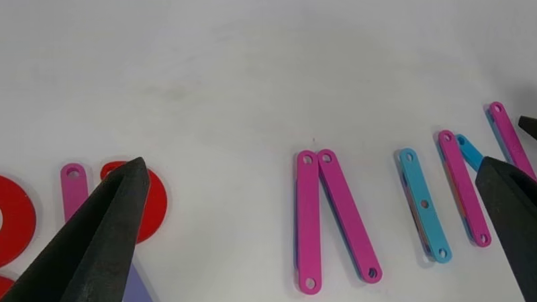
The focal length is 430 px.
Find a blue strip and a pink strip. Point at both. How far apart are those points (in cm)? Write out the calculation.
Blue strip: at (435, 241), depth ≈ 41.2 cm
Pink strip: at (462, 193), depth ≈ 44.5 cm
Gap across the image ≈ 6.0 cm
Depth gap = 44.5 - 41.2 = 3.3 cm
Straight-line distance = √(gap across the image² + depth gap²) = √(6.0² + 3.3²) = 6.8 cm
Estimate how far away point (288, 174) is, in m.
0.398
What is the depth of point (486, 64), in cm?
53.8
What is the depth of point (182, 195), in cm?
36.0
